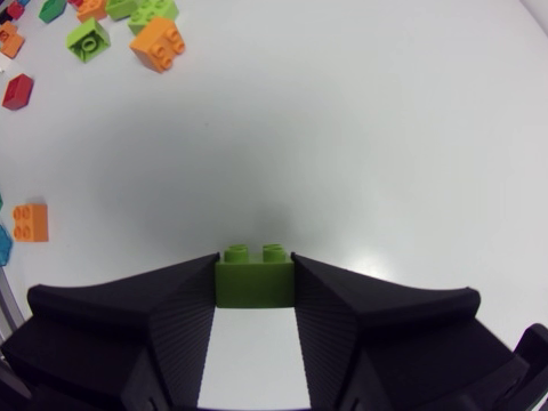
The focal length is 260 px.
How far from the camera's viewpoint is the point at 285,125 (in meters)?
0.161

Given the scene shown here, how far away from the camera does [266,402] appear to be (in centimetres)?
14.9

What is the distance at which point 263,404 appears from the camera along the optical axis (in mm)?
149

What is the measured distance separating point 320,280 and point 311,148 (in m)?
0.109

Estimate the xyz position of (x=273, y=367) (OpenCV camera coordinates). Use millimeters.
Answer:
(1, 109, 151)

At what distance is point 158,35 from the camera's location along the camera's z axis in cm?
13.4

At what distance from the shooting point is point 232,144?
0.526 ft

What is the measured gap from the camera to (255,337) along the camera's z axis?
0.152 m

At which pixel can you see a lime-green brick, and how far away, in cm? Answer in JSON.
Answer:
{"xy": [254, 272], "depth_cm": 9.5}

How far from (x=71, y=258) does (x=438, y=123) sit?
0.303m

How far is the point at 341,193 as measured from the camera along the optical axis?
0.158m

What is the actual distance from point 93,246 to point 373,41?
0.268 meters

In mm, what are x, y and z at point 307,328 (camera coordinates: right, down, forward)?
(11, 40, 77)

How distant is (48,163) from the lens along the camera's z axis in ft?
0.527

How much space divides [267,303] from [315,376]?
3.6 centimetres
